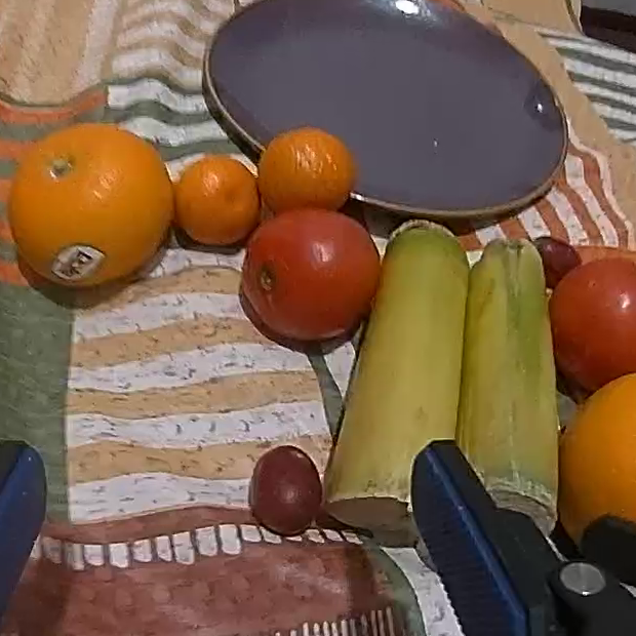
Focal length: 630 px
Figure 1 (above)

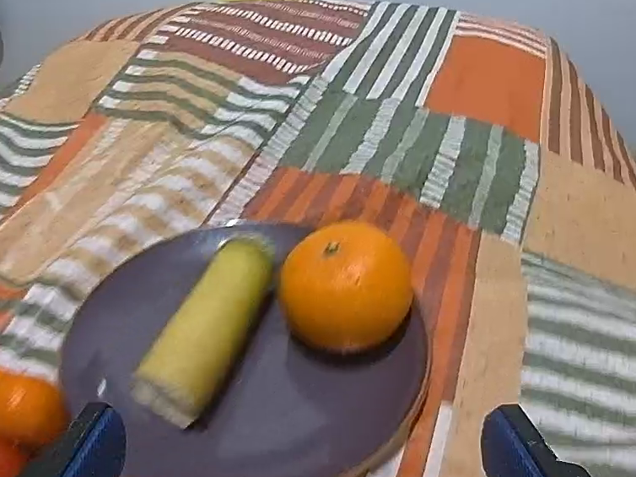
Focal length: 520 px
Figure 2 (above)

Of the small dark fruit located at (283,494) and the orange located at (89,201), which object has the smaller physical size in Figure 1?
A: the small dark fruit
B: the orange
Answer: A
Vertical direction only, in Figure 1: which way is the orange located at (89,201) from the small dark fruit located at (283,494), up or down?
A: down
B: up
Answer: B
